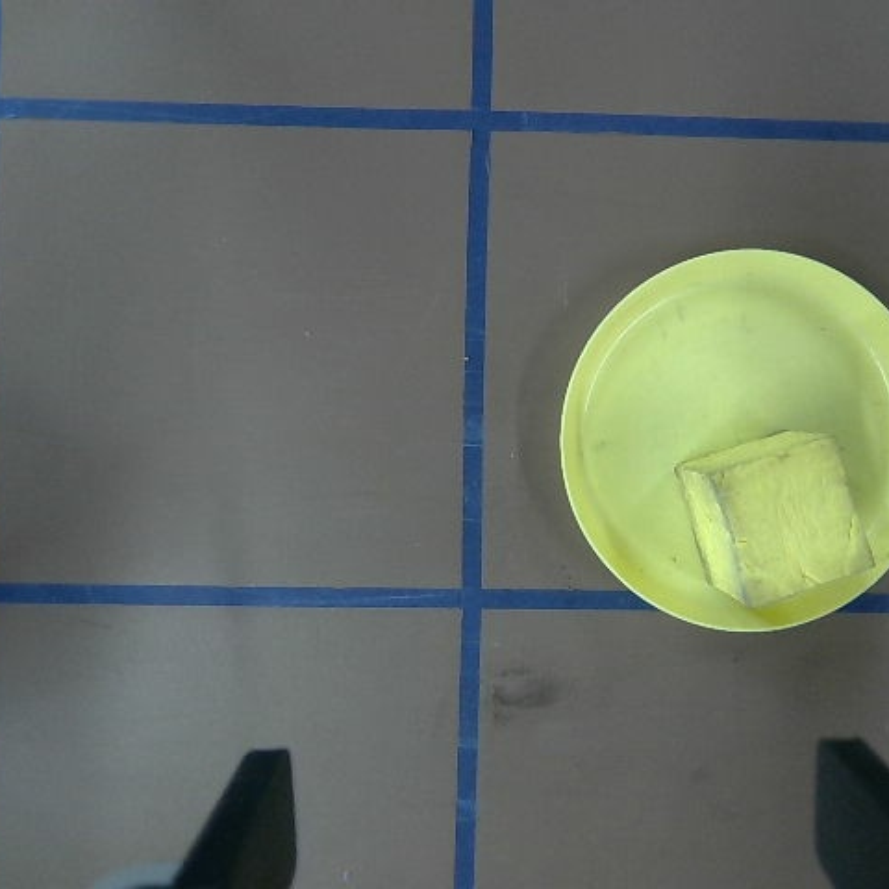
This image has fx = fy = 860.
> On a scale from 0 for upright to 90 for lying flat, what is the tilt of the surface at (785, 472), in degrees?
88 deg
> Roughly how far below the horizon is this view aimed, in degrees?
88 deg
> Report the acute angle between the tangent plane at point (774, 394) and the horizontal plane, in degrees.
1 deg
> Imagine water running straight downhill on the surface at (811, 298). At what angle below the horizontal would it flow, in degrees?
30 deg
